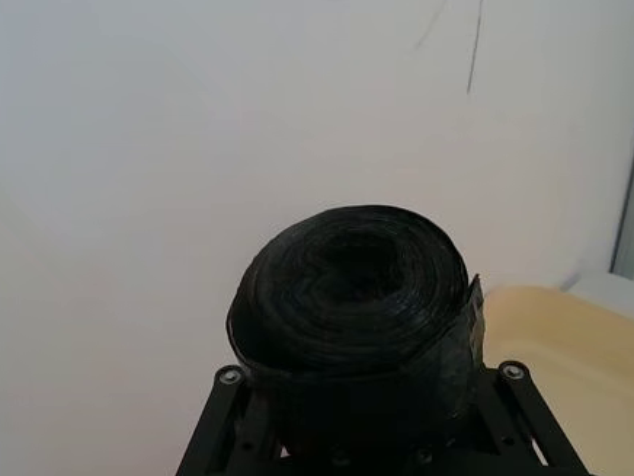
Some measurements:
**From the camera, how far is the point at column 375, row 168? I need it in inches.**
~17.0 inches

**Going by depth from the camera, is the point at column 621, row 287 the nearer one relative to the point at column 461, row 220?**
nope

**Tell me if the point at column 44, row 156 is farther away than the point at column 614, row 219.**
nope

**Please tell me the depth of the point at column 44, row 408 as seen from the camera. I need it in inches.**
~11.6 inches

